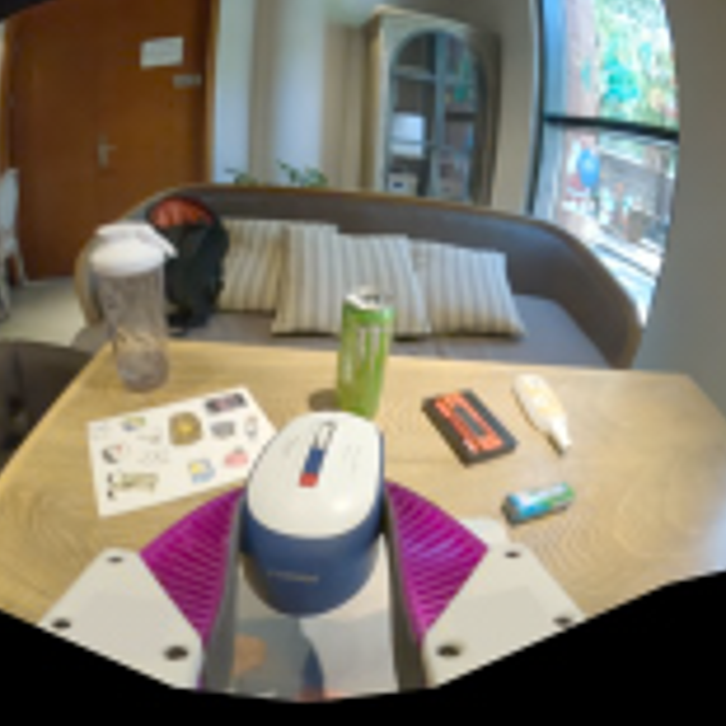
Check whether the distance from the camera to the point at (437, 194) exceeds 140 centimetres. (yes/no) Yes
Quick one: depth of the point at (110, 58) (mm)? 1961 millimetres from the camera.
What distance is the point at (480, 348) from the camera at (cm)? About 114.8 centimetres.
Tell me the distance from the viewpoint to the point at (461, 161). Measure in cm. Roughly 251.5 centimetres.
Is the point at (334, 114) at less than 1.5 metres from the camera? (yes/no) No
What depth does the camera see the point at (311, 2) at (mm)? Approximately 1997 millimetres.
